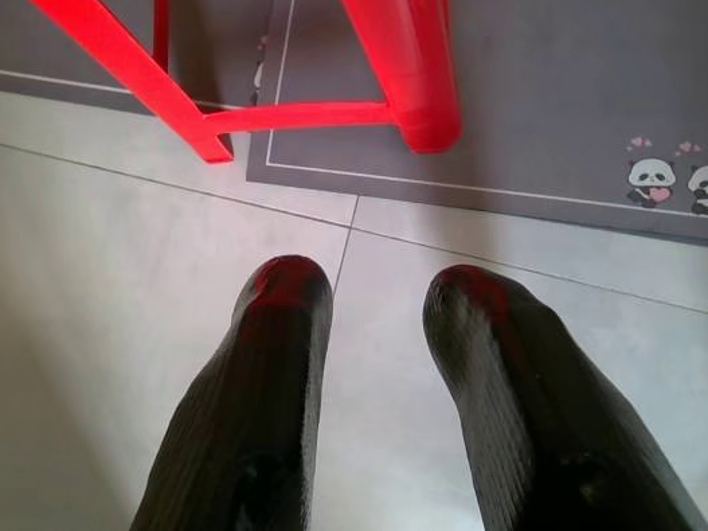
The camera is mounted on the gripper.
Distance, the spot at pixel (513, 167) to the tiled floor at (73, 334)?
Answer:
Just about 26 inches.
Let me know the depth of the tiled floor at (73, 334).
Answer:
Around 30 inches.
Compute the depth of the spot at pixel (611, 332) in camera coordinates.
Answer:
It's about 25 inches away.
